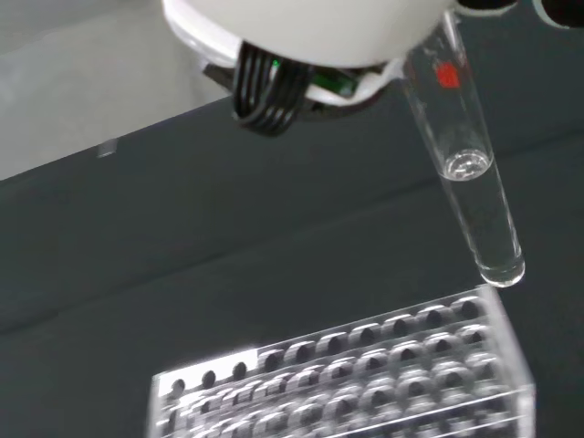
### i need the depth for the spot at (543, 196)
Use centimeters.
about 52.0 cm

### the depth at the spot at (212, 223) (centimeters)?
about 63.8 cm

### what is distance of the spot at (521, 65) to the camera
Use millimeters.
about 666 mm

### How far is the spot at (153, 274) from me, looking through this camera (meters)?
about 0.608 m

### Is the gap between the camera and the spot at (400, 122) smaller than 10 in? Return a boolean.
false

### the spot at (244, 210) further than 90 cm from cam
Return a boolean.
false

